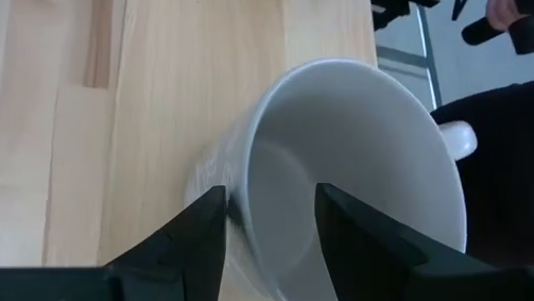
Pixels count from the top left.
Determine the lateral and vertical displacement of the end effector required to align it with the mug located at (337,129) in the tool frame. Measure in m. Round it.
right 0.04 m and up 0.00 m
